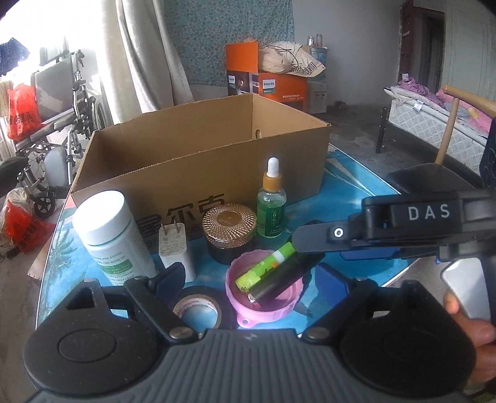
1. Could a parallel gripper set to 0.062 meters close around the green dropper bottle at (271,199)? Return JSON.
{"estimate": true}
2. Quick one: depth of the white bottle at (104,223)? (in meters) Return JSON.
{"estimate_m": 0.153}
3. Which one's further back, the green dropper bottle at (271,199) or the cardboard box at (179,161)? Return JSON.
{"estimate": "green dropper bottle"}
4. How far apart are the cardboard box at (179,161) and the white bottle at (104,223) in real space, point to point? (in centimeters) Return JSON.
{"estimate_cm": 9.3}
